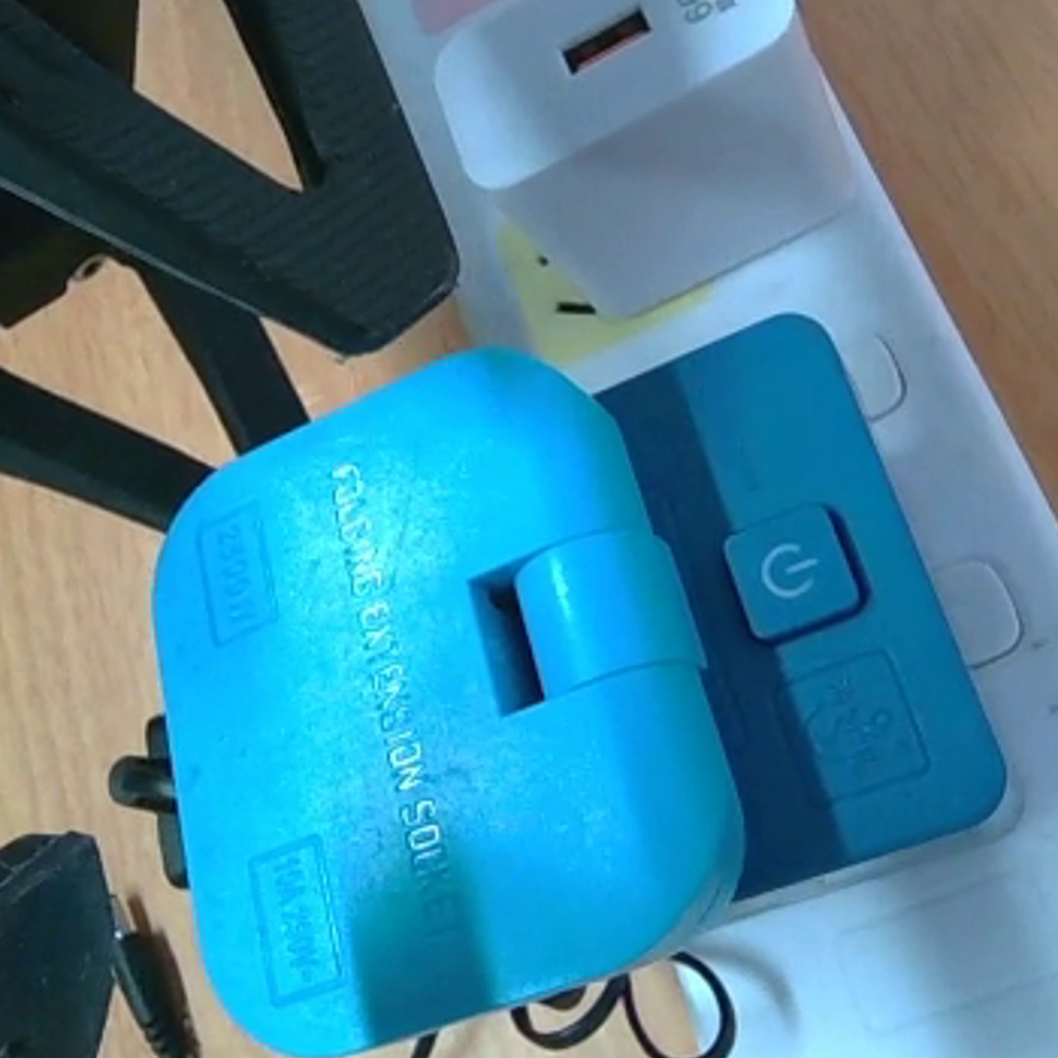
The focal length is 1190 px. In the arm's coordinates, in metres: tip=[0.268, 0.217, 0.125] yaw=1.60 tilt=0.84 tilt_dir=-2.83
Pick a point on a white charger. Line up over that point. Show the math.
White charger: pixel (639, 95)
Spot straight below the gripper: (636, 899)
Offset right in the image ≈ -0.003 m
Offset up in the image ≈ 0.101 m
Image right, in the arm's axes = (cos(yaw), sin(yaw)) = (cos(1.60), sin(1.60)) = (-0.029, 1.000)
Image up, in the arm's axes = (-sin(yaw), cos(yaw)) = (-1.000, -0.029)
Move = offset right * image right + offset up * image up = -0.003 * (-0.029, 1.000) + 0.101 * (-1.000, -0.029) = (-0.101, -0.006) m
Goal = tip + move = (0.268, 0.217) + (-0.101, -0.006) = (0.167, 0.211) m
Distance to move = sqrt((-0.101)^2 + (-0.006)^2) = 0.101 m
Lined up already (within 0.02 m)? 0.101 >= 0.02, so no
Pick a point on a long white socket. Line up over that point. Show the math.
Long white socket: pixel (1023, 723)
Spot straight below the gripper: (636, 899)
Offset right in the image ≈ 0.037 m
Offset up in the image ≈ 0.023 m
Image right, in the arm's axes = (cos(yaw), sin(yaw)) = (cos(1.60), sin(1.60)) = (-0.029, 1.000)
Image up, in the arm's axes = (-sin(yaw), cos(yaw)) = (-1.000, -0.029)
Move = offset right * image right + offset up * image up = 0.037 * (-0.029, 1.000) + 0.023 * (-1.000, -0.029) = (-0.024, 0.036) m
Goal = tip + move = (0.268, 0.217) + (-0.024, 0.036) = (0.244, 0.253) m
Distance to move = sqrt((-0.024)^2 + 0.036^2) = 0.043 m
Lined up already (within 0.02 m)? 0.043 >= 0.02, so no
